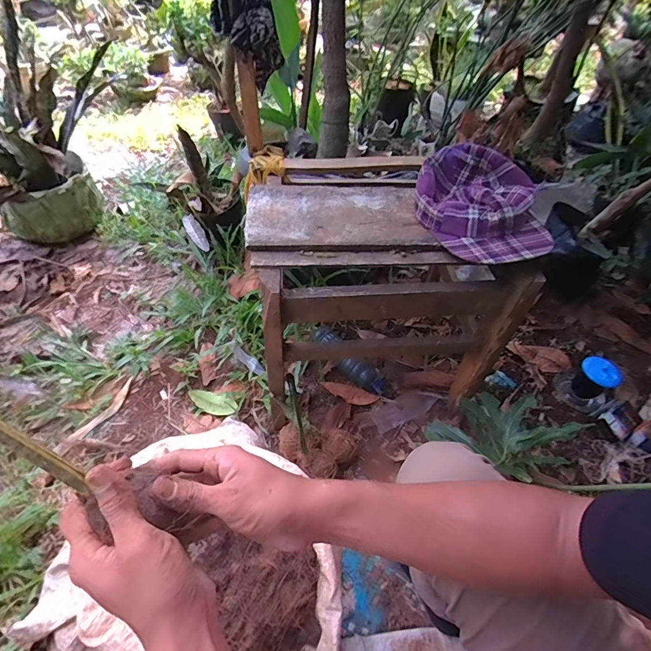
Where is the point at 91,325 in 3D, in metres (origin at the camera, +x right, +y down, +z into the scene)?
(-0.653, -0.001, 1.086)

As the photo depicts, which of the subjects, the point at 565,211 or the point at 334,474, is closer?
the point at 334,474

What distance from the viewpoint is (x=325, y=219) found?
0.66m

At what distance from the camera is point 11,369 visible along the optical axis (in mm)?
963

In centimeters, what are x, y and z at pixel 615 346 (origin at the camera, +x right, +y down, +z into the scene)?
(87.9, 6.5, 117.6)

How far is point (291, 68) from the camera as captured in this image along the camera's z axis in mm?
1165

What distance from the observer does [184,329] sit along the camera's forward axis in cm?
104.3

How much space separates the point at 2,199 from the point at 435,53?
80.40 inches

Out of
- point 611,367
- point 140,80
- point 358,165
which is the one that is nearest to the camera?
point 358,165

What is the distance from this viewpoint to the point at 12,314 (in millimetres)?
1095

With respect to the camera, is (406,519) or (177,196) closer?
(406,519)

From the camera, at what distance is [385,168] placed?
2.693 ft

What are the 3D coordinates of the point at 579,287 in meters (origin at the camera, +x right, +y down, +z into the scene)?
(0.807, -0.122, 1.237)

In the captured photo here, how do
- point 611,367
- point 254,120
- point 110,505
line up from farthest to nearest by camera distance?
point 611,367
point 254,120
point 110,505

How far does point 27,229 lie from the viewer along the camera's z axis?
126.3 cm

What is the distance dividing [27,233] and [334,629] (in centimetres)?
142.3

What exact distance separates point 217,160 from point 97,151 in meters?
0.62

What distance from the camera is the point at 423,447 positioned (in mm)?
427

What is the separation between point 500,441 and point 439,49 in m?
2.02

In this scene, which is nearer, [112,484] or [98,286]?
[112,484]

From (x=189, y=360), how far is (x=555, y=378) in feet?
3.16

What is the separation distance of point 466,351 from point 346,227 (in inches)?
13.47

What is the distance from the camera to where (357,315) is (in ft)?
2.10
